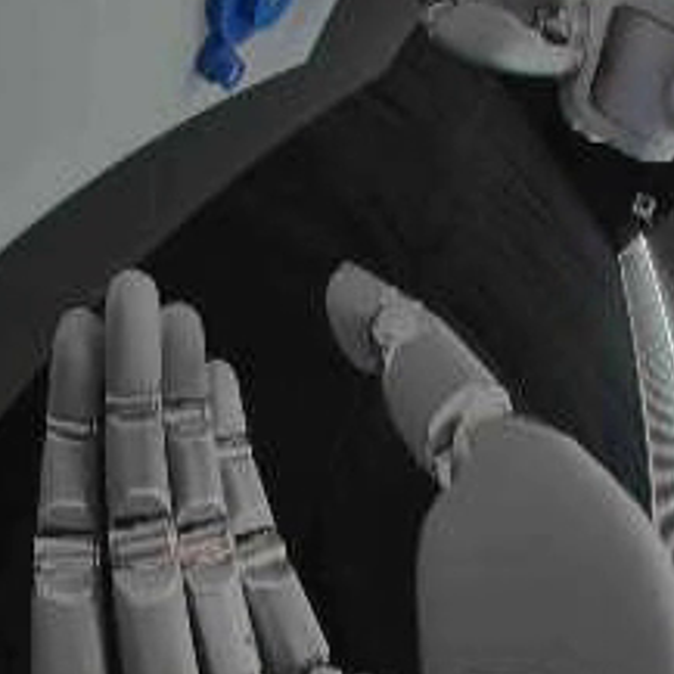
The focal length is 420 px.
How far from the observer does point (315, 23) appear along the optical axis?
0.312 m

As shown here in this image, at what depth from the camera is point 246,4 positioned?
0.607ft

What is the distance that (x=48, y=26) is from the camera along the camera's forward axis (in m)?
0.106

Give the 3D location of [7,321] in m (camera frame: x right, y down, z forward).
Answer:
(-0.179, -0.015, 0.191)

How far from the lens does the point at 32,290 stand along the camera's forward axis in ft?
0.663

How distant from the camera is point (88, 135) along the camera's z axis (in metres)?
0.161

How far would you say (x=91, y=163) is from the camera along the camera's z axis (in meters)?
0.175

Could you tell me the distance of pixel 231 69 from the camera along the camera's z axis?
20.6cm

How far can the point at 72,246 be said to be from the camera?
22.2cm

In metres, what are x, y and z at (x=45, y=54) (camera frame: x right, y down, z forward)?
(-0.095, -0.080, 0.112)

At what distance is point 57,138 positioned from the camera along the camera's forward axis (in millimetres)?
143

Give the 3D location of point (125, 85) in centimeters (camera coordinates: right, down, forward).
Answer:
(-9.1, -9.2, 16.4)
